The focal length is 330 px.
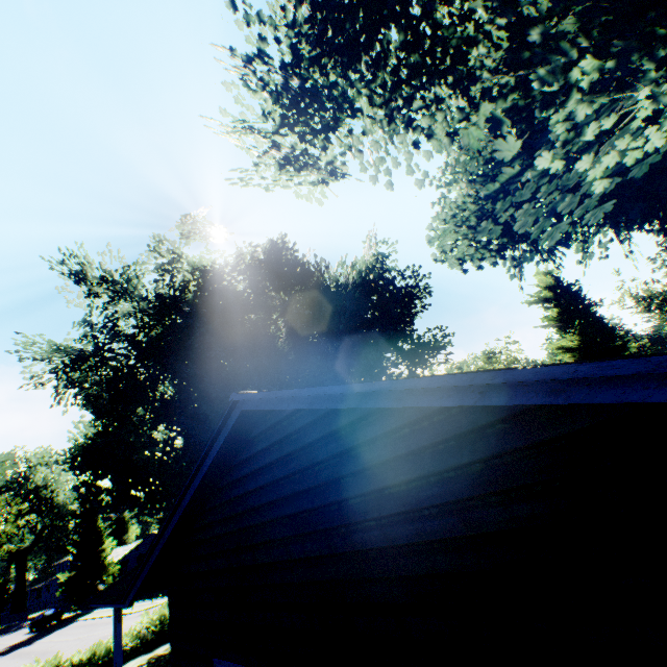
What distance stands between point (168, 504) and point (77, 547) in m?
41.4

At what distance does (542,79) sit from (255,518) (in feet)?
24.7

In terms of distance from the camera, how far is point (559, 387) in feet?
5.82

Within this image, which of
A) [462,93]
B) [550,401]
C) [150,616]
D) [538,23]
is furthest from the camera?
[150,616]

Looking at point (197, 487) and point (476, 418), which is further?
point (197, 487)

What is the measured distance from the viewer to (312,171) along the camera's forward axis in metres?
10.8

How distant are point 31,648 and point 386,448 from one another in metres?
44.2

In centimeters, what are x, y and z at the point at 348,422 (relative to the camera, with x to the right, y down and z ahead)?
(16, 96, 358)

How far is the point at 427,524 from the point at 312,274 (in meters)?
19.2

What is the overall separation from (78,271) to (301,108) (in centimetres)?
1828

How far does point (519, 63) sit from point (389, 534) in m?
8.48

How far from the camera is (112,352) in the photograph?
18.3 meters

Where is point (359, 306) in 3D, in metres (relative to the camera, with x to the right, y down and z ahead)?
(1.77, -1.84, 23.08)

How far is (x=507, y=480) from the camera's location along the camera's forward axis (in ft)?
7.84

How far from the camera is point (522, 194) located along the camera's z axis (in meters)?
9.39

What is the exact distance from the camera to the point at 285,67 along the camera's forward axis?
786 centimetres

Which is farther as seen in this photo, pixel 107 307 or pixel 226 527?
pixel 107 307

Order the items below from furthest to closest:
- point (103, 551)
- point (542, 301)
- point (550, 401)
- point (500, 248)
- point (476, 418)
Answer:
point (103, 551)
point (542, 301)
point (500, 248)
point (476, 418)
point (550, 401)

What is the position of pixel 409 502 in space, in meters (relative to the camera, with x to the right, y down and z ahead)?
(0.67, 1.50, 2.95)

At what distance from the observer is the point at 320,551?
12.2 feet

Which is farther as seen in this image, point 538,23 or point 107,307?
point 107,307

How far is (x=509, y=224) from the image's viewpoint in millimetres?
11336

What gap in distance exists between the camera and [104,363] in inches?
674
